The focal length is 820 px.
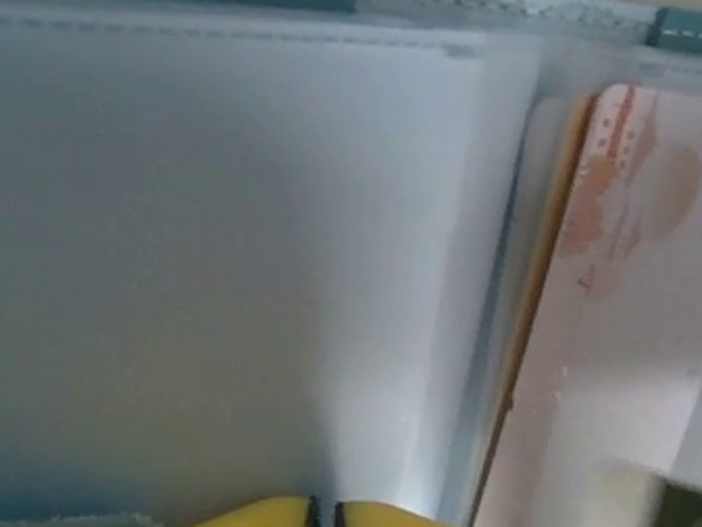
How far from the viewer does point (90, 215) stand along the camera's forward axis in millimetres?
74

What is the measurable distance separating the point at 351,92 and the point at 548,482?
6.9 centimetres

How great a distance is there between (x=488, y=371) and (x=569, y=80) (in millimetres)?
38

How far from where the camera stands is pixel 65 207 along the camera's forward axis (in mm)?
72

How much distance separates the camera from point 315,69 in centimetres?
7.9

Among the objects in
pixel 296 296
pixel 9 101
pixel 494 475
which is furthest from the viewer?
pixel 494 475

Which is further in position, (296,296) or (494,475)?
(494,475)

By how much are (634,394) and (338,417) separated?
5.1 cm

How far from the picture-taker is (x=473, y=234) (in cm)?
9.8

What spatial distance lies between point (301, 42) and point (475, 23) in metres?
0.02

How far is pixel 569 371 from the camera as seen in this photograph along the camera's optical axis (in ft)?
0.38

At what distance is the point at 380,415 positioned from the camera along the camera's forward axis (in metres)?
0.10

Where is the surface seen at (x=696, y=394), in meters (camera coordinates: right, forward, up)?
(0.055, 0.133, -0.021)

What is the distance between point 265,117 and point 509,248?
0.129ft

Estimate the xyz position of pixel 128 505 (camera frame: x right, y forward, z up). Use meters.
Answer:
(-0.024, 0.087, -0.026)

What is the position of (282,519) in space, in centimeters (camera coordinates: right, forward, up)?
(-0.7, 8.4, -2.6)

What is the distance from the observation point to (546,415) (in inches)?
4.57

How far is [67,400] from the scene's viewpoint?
0.08 m

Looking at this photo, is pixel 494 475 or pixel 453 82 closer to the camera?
pixel 453 82

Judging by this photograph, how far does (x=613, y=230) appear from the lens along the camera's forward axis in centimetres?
10.8

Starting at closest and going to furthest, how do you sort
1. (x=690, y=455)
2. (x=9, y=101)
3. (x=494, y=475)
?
(x=9, y=101)
(x=494, y=475)
(x=690, y=455)
